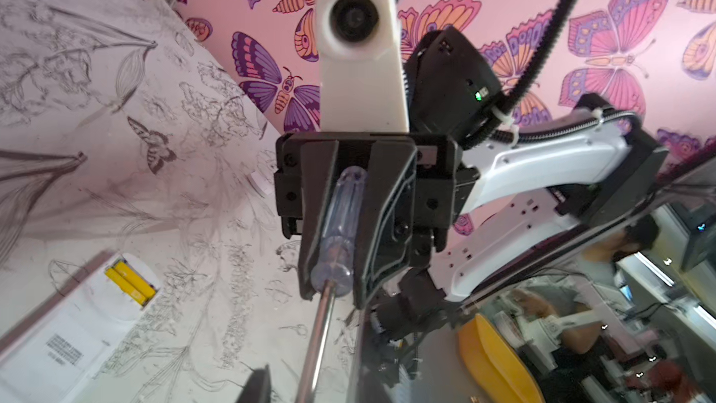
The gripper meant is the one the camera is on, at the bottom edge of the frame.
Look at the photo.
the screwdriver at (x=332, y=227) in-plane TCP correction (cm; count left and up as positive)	(-0.9, 1.6)
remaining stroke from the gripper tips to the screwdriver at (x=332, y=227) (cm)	5.6
